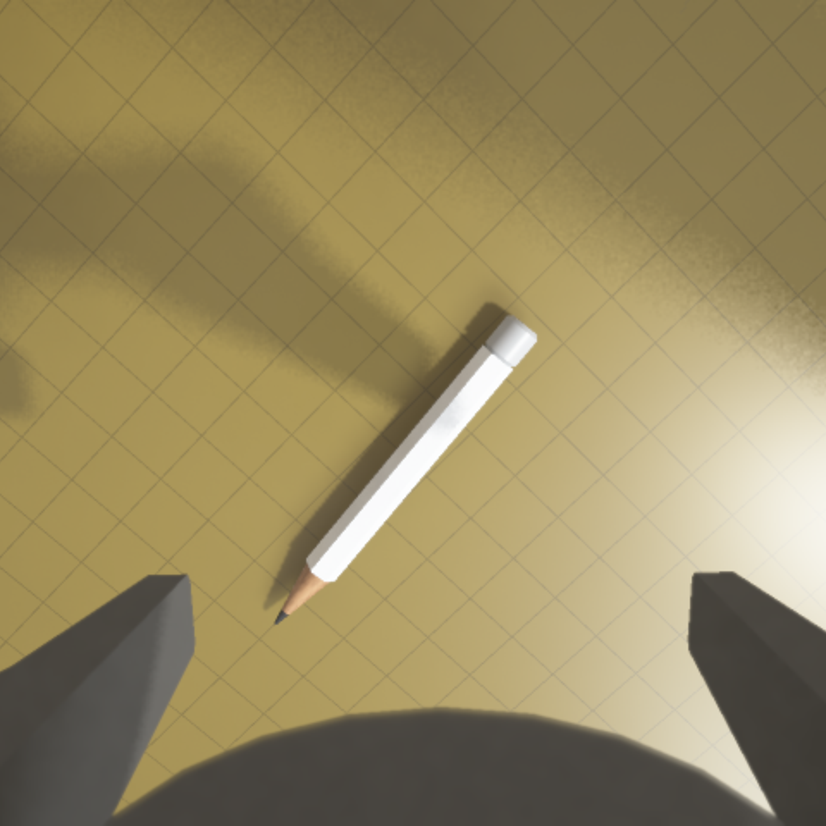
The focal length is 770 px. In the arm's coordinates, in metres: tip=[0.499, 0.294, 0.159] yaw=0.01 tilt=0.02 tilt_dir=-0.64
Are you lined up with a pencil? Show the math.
Pencil: at (412, 460)
Going straight down, the gripper lands at: (435, 491)
Error right in the image ≈ -0.006 m
Error up in the image ≈ 0.011 m
Image right, in the arm's axes = (cos(yaw), sin(yaw)) = (cos(0.01), sin(0.01)) = (1.000, 0.010)
Image up, in the arm's axes = (-sin(yaw), cos(yaw)) = (-0.010, 1.000)
Move = error right * image right + error up * image up = -0.006 * (1.000, 0.010) + 0.011 * (-0.010, 1.000) = (-0.006, 0.011) m
New position = tip + move = (0.499, 0.294) + (-0.006, 0.011) = (0.493, 0.305) m
Length of the move = sqrt((-0.006)^2 + 0.011^2) = 0.013 m
Lined up (within 0.02 m)? 0.013 < 0.02, so yes
